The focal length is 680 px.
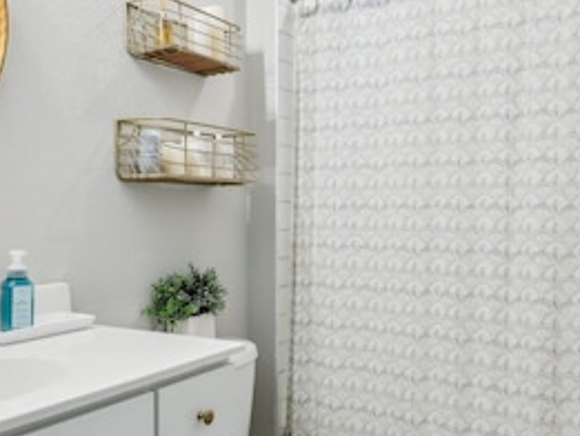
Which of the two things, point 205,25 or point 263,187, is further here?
point 263,187

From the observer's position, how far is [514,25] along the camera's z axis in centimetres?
202

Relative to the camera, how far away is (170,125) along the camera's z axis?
1.95m

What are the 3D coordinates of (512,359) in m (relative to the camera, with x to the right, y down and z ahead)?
(0.65, 0.41, 2.01)

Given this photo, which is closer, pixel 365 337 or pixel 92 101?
pixel 92 101

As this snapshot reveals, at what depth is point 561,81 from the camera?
1948mm

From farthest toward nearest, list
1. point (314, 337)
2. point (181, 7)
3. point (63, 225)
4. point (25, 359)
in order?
point (314, 337), point (181, 7), point (63, 225), point (25, 359)

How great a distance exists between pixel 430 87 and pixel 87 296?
1220mm

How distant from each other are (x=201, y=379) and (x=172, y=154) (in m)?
0.74

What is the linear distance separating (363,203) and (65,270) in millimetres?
1012

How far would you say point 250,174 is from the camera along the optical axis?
2245 millimetres

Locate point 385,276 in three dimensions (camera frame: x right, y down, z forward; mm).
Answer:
(309, 190, 2217)

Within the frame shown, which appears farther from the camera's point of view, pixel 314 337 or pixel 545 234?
pixel 314 337

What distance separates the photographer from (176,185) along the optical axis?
2.03m

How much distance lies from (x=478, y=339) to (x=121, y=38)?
53.2 inches

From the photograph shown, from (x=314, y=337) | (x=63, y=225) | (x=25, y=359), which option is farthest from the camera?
(x=314, y=337)

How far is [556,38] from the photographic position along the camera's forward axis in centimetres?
195

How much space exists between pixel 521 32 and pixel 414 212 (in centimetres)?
62

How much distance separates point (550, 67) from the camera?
197cm

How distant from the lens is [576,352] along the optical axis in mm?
1923

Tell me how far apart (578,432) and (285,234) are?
3.55ft

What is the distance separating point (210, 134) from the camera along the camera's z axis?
2073 millimetres

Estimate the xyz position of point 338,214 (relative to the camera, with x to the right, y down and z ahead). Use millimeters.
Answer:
(164, -13, 2298)
